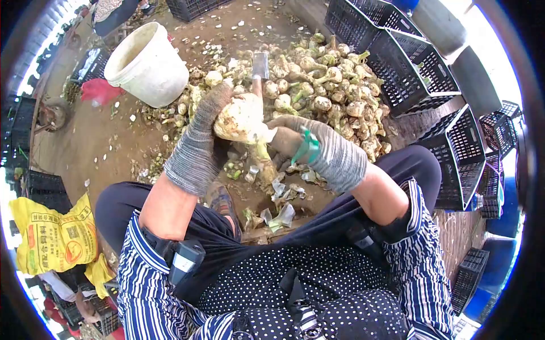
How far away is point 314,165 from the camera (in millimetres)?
180

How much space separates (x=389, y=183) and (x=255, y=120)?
0.18 m

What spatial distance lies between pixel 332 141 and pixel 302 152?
0.04 m

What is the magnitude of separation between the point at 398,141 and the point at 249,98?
643 millimetres

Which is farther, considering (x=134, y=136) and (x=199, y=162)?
(x=134, y=136)

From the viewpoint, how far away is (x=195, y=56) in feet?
2.34

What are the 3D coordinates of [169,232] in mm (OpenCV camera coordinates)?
(-118, 80, 188)

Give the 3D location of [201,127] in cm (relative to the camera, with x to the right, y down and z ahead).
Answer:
(-6.3, -4.3, 16.6)

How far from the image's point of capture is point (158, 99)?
0.62 meters

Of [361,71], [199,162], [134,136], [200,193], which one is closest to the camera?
[199,162]

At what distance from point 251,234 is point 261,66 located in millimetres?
577

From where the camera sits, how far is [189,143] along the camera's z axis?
0.570 feet

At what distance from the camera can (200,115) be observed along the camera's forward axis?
0.16 meters

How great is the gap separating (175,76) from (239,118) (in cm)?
62.9

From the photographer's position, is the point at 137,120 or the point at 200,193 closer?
the point at 200,193

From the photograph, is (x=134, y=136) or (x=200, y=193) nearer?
(x=200, y=193)

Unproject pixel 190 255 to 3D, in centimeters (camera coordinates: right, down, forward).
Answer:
(-8.7, 10.3, 17.7)

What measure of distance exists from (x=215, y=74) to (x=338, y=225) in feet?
1.92

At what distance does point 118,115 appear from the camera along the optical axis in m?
0.69

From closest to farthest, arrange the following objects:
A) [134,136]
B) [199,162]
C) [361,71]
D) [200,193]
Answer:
[199,162], [200,193], [361,71], [134,136]

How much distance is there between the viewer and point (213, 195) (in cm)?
59.9

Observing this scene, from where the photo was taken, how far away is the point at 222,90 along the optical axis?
15.3 centimetres

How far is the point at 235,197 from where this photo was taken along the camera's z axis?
0.63 meters
